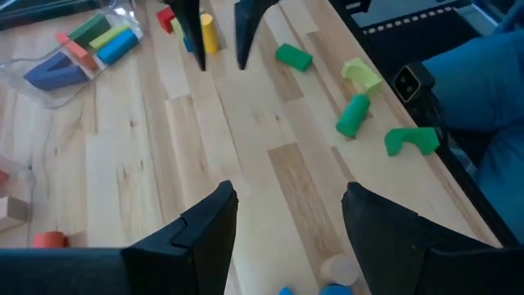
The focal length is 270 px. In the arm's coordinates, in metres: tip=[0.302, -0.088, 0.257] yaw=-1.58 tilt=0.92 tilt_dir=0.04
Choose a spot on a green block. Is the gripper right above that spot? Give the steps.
Green block: at (297, 58)
Spot straight below the gripper: (287, 277)
Gap right in the picture ≈ 0.033 m
Gap up in the picture ≈ 0.334 m
Picture right, in the arm's axes = (cos(yaw), sin(yaw)) = (cos(-1.58), sin(-1.58)) = (-0.009, -1.000)
Picture up, in the arm's axes = (-sin(yaw), cos(yaw)) = (1.000, -0.009)
Move = gap right × picture right + gap up × picture up = 0.033 × (-0.009, -1.000) + 0.334 × (1.000, -0.009) = (0.334, -0.036) m
Goal = tip + move = (0.302, -0.088) + (0.334, -0.036) = (0.636, -0.124) m
Length of the move = √(0.334² + (-0.036)²) = 0.336 m
Lined up (within 0.02 m)? 0.336 ≥ 0.02, so no
